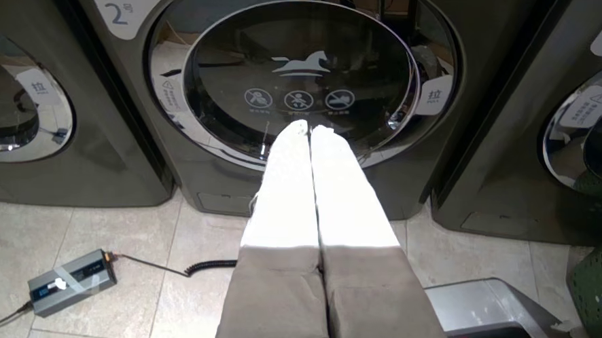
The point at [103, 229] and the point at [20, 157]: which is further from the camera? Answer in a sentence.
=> The point at [103, 229] is deeper.
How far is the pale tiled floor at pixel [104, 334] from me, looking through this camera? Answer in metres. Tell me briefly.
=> Approximately 1.142 m.
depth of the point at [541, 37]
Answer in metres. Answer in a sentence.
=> That's 0.697 m.
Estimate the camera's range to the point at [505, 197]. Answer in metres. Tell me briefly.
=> Roughly 1.061 m from the viewpoint.
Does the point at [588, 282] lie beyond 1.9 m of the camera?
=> no
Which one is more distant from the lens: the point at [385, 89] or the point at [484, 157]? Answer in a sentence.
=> The point at [484, 157] is the more distant one.
